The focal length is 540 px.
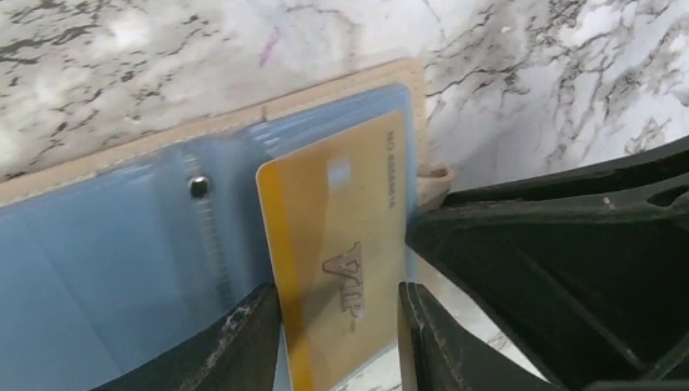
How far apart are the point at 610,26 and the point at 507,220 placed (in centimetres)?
12.3

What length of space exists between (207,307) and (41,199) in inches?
2.06

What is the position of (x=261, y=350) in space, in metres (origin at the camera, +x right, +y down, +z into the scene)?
(-0.018, 0.033, 0.114)

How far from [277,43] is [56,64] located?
55 millimetres

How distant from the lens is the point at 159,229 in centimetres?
14.4

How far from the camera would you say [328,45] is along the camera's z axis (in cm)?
16.1

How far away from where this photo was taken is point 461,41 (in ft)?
0.607

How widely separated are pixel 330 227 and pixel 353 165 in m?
0.019

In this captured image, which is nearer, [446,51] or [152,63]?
[152,63]

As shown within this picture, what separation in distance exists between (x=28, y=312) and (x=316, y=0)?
11.0 centimetres

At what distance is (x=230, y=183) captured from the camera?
14.9 cm

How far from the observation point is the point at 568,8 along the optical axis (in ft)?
0.679

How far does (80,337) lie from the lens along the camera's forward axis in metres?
0.140

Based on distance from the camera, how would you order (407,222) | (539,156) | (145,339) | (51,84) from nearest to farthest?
(51,84), (145,339), (407,222), (539,156)

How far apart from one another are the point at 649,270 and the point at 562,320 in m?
0.030

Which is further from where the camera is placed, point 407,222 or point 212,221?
point 407,222

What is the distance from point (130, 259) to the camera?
0.465 feet

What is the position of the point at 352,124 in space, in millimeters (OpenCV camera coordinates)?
(3, -20, 157)

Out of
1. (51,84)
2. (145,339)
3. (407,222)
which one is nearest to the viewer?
(51,84)

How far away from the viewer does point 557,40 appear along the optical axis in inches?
8.20

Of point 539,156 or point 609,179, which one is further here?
point 539,156

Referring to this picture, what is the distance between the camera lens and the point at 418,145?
0.186 meters

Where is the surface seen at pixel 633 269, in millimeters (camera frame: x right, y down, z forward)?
(74, 19, 133)
